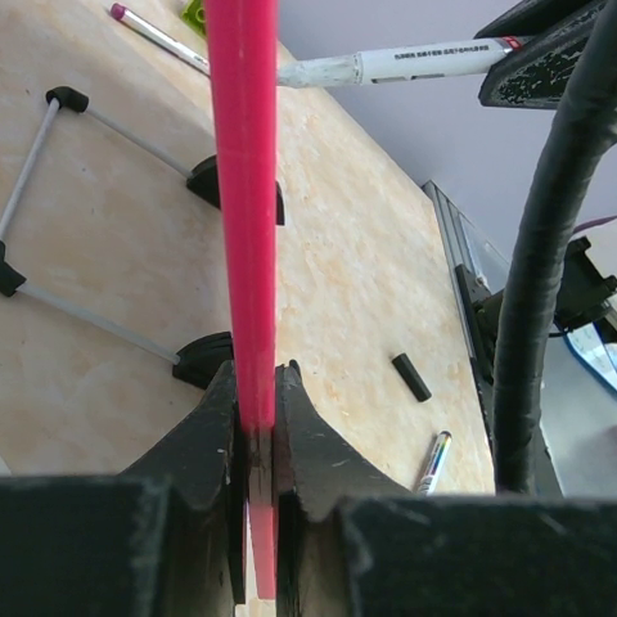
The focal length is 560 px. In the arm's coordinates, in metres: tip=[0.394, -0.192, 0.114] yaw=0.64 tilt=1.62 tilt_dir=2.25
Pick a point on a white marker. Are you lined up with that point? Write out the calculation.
White marker: pixel (444, 58)
Where the gripper would land if lowered vertically: (89, 506)
Offset right in the image ~ 0.017 m
Offset up in the image ~ 0.095 m
Image right, in the arm's axes = (cos(yaw), sin(yaw)) = (cos(0.64), sin(0.64)) = (0.802, 0.597)
Image up, in the arm's axes = (-sin(yaw), cos(yaw)) = (-0.597, 0.802)
Move = offset right * image right + offset up * image up = 0.017 * (0.802, 0.597) + 0.095 * (-0.597, 0.802) = (-0.043, 0.086) m
Target = tip + move = (0.394, -0.192) + (-0.043, 0.086) = (0.351, -0.106) m
Distance to move = sqrt((-0.043)**2 + 0.086**2) = 0.096 m
Lined up (within 0.02 m)? 0.096 >= 0.02, so no
